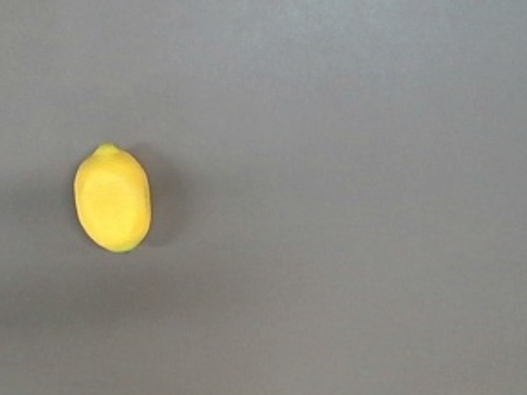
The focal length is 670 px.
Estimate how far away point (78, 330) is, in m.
0.61
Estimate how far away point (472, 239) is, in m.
0.59
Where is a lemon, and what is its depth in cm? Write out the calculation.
Location: (110, 181)
Edge pixels: (112, 145), (112, 251)
Size in pixels = 251 - 145 = 106 px
Actual size: about 8.8 cm
Distance = focal length * actual size / size in pixels = 670 * 8.8 / 106 = 55.6 cm
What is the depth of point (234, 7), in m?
0.56
